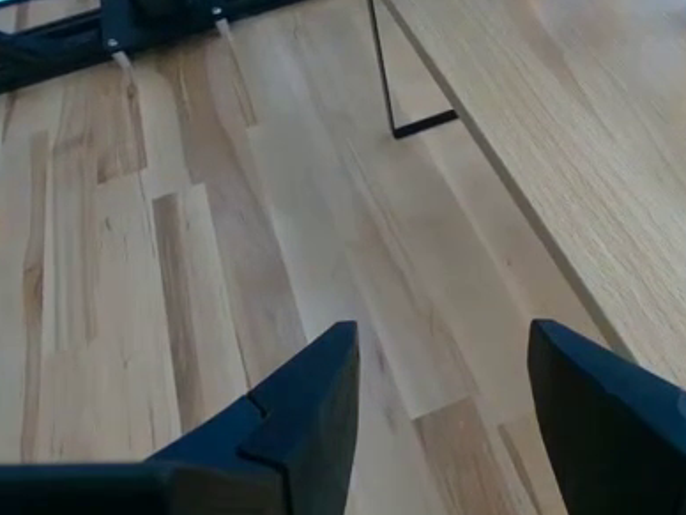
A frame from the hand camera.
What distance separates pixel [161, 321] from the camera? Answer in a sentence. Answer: The picture puts pixel [161, 321] at a depth of 41.0 cm.
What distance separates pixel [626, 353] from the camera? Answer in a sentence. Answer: The picture puts pixel [626, 353] at a depth of 18.6 cm.
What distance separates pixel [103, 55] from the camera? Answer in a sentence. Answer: The picture puts pixel [103, 55] at a depth of 60.7 cm.
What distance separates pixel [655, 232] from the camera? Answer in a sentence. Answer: The picture puts pixel [655, 232] at a depth of 20.7 cm.
